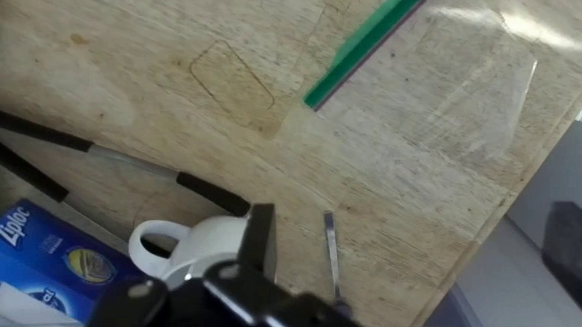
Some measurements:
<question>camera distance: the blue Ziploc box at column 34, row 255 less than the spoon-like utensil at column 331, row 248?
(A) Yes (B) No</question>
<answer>A</answer>
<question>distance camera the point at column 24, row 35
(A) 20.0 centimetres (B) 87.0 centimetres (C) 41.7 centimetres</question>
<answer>C</answer>
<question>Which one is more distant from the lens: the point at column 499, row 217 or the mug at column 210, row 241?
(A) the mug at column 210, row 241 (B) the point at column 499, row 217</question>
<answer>B</answer>
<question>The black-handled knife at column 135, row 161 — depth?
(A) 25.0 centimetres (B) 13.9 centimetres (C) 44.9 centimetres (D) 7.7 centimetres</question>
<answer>C</answer>
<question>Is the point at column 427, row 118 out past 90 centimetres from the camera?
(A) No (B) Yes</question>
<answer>A</answer>
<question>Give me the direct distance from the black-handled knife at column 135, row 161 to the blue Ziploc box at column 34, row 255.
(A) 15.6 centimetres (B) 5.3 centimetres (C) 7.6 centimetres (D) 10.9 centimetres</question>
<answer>D</answer>
